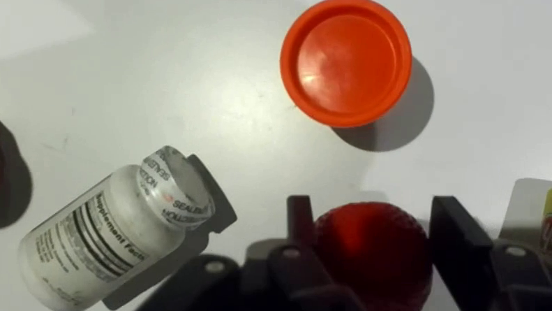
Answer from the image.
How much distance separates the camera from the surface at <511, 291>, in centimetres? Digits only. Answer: 10.3
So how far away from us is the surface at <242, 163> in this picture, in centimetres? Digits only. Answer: 26.0
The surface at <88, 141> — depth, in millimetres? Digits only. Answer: 275
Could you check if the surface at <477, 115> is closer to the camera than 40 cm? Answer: yes
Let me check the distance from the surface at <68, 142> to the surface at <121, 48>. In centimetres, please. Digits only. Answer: 5.8
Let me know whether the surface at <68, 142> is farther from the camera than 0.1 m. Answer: yes
